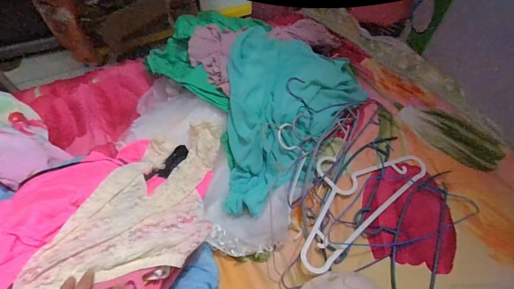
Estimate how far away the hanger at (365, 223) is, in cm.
66.0
